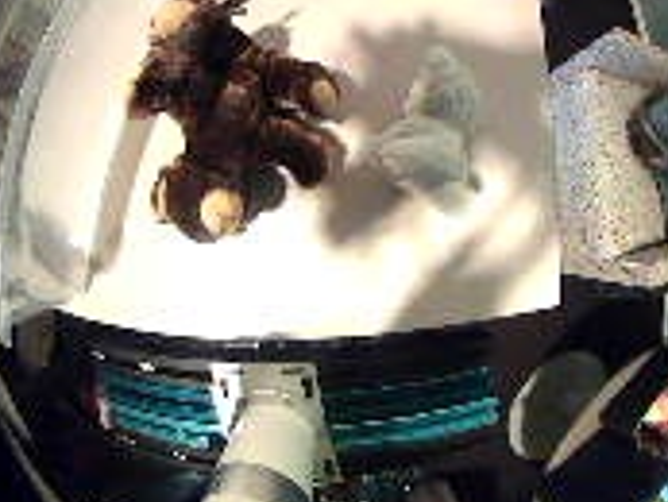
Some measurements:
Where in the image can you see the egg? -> I can't see the egg here.
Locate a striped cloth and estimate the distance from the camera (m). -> There isn't a striped cloth in this view.
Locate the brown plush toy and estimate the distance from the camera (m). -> (233, 121), 0.23 m
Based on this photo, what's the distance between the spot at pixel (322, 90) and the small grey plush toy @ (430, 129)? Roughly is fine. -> About 0.10 m
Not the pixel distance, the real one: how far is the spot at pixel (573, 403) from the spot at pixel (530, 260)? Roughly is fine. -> About 1.39 m
